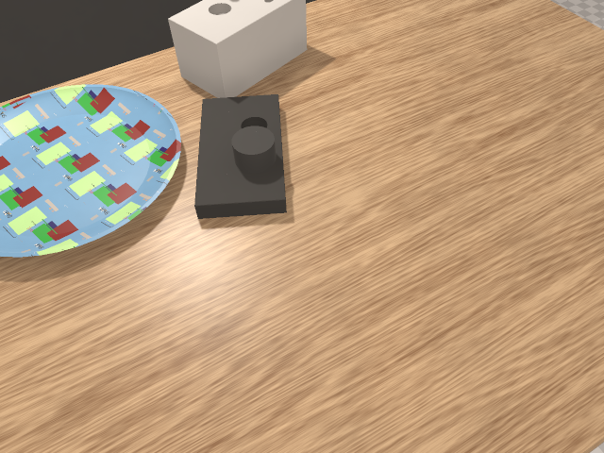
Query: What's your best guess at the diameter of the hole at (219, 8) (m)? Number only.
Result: 0.027
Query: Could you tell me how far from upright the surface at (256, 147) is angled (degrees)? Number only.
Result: 90
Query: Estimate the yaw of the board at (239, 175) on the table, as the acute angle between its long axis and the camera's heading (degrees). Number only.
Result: 2
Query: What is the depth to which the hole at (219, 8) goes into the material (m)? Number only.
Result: 0.011
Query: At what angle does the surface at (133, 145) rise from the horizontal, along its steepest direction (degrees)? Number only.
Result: 0
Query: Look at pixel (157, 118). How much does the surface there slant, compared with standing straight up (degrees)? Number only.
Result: 62
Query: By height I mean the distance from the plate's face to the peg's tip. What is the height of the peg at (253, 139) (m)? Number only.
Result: 0.025
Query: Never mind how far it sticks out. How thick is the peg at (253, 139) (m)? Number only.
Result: 0.043
